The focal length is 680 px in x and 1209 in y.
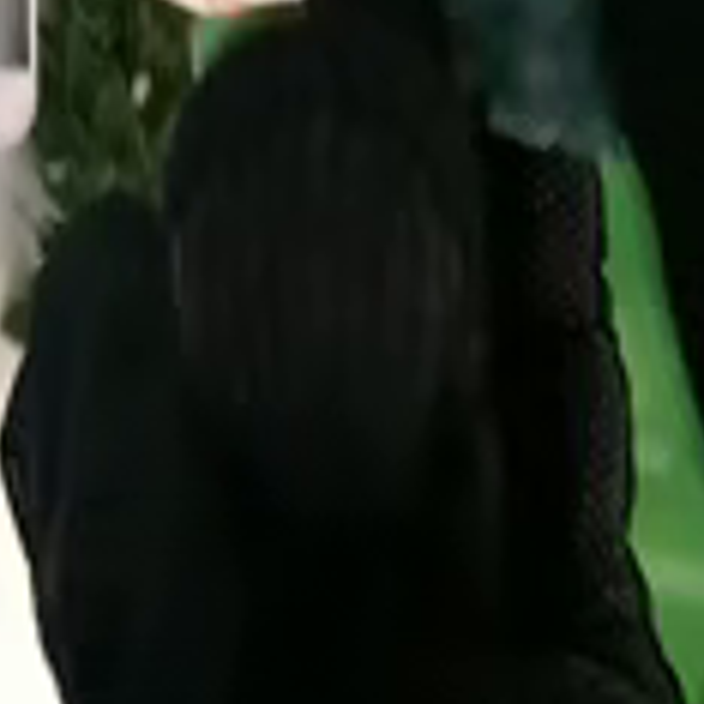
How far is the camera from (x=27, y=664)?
9.640ft

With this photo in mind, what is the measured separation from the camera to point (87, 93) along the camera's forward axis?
2.79 m

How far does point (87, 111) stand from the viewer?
280.1 cm

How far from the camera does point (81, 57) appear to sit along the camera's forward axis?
276.7 cm

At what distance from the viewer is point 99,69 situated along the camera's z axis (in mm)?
2796

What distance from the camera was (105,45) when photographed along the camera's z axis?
280.3 cm
